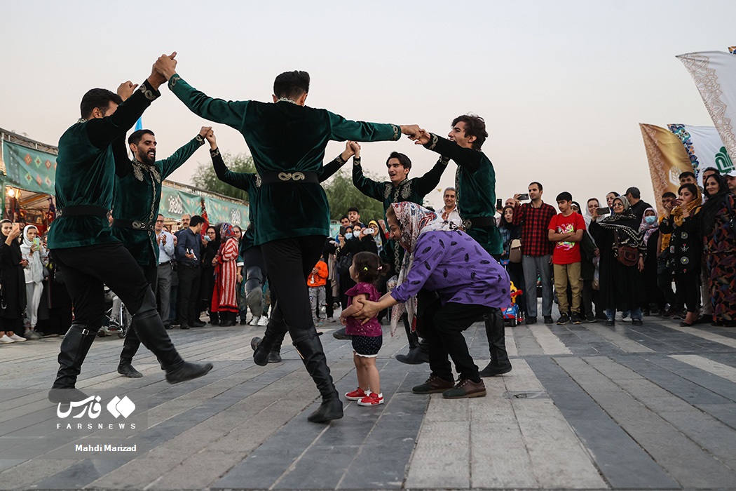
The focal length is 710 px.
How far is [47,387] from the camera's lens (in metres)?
5.86

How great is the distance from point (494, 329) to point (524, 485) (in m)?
3.11

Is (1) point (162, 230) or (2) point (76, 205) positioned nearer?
(2) point (76, 205)

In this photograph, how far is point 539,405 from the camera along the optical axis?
4.41 meters

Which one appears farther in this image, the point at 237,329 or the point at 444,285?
the point at 237,329

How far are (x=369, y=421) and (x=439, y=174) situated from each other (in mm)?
3224

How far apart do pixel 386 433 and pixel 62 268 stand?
2.77 meters

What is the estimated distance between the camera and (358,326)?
4.73m

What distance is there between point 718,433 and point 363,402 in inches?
82.3

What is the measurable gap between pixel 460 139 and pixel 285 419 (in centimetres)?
299

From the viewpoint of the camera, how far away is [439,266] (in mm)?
5000

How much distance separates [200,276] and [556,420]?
11.9m

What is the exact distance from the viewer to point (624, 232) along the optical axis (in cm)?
1205

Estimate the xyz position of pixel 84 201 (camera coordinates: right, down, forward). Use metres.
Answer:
(-1.99, -0.31, 5.01)

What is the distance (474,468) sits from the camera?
9.89 feet

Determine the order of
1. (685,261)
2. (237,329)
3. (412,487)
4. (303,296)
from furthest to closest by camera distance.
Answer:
1. (237,329)
2. (685,261)
3. (303,296)
4. (412,487)

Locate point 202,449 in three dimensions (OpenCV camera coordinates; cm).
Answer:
(-81, 99, 347)

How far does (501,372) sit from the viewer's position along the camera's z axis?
229 inches

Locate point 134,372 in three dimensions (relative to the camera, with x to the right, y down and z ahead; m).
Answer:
(-2.06, 1.13, 6.31)

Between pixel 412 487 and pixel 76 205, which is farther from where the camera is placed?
pixel 76 205

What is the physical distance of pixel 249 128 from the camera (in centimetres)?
447

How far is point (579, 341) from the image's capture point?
8797 millimetres

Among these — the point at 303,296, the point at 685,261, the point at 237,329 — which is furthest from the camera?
the point at 237,329
